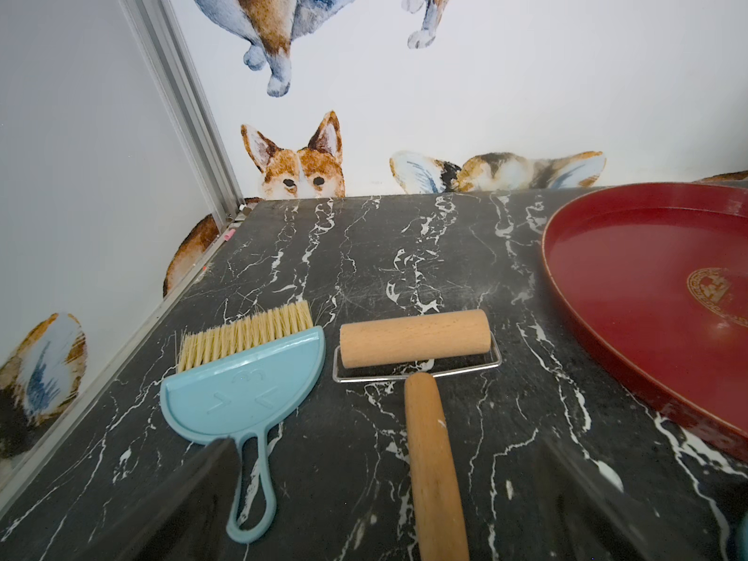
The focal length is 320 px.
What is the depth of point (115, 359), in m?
0.306
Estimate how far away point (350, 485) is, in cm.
17.8
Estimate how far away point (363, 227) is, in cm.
38.4
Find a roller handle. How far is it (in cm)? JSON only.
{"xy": [441, 540], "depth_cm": 14.2}
